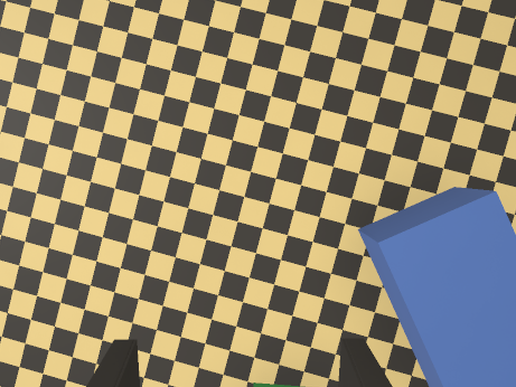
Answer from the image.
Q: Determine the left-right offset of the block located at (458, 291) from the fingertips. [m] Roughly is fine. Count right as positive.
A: +0.10
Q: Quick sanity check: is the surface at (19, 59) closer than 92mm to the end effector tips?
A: no
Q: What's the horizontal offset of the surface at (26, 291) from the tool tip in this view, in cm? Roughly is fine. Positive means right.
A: -12
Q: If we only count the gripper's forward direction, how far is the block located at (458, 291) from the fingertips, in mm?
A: 66
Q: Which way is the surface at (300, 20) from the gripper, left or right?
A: right
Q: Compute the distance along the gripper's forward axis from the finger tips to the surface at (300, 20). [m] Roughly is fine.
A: 0.14
